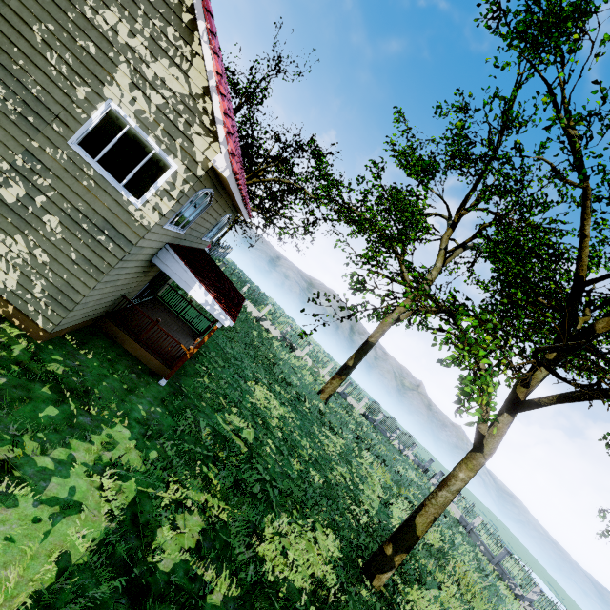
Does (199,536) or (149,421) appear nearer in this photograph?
(199,536)

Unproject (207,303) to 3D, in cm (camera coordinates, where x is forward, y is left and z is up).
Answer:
(986, 316, 5)

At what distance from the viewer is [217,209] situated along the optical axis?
36.5ft

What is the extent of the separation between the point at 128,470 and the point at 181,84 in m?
8.78

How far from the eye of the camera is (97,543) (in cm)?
512

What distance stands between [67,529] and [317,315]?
1086 centimetres

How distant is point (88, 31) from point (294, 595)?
45.5ft

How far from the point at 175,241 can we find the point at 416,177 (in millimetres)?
16011

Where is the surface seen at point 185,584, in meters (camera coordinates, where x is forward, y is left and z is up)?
(5.69, 2.23, -5.22)

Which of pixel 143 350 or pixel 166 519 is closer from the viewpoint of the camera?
pixel 166 519

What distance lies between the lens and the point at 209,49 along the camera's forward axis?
267 inches

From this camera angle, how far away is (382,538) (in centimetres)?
1370

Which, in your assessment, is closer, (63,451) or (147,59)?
(63,451)

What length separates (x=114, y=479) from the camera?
624 cm

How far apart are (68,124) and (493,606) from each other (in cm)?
2803

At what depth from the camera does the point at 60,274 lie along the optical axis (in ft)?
24.0

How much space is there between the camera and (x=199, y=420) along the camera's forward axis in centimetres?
1019

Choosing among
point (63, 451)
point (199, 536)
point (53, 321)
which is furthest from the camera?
point (53, 321)

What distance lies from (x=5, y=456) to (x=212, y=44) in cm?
897

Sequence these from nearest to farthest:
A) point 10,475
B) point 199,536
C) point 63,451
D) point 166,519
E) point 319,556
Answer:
point 10,475, point 63,451, point 166,519, point 199,536, point 319,556

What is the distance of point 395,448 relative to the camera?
34.5m

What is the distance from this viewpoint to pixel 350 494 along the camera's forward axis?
15258mm

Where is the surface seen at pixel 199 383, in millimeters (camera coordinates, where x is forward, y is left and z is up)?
(11867, 4098, -3060)
